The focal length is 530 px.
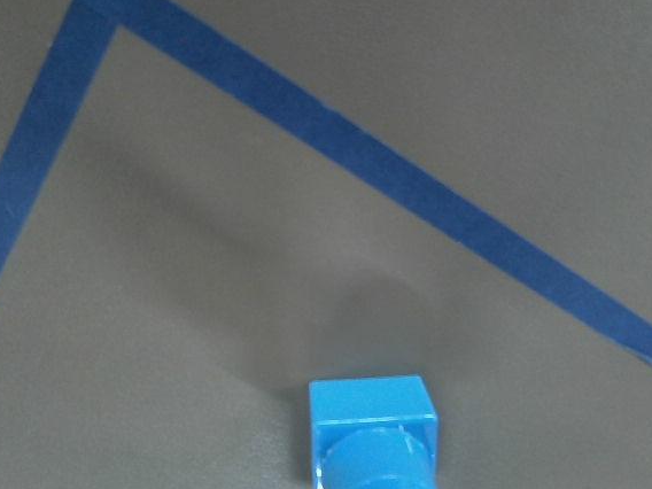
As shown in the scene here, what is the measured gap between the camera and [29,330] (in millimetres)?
137

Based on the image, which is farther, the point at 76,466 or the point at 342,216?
the point at 76,466

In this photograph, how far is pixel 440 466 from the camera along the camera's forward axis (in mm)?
161

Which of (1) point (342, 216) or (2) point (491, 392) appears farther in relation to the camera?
(2) point (491, 392)

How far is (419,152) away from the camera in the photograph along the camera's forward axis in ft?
0.417

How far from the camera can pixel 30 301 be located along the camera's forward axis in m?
0.135

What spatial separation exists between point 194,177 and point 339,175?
0.034 metres

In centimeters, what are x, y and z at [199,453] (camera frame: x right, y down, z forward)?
(-3.7, 6.1, 15.4)

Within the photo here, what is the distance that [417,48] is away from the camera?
0.391ft

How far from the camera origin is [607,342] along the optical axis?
14.9cm

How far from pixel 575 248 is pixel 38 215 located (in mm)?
134

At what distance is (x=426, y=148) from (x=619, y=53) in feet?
0.159

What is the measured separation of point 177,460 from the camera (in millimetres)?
154

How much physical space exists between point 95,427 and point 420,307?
0.314 feet

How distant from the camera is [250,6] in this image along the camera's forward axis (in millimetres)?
114

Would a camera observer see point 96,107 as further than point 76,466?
No

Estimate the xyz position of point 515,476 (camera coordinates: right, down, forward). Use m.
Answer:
(0.059, 0.073, 0.164)

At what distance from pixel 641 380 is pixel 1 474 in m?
0.187

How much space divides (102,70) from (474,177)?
0.088m

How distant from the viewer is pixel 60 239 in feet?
0.425

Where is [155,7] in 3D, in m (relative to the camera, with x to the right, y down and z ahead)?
(-0.036, -0.050, 0.114)
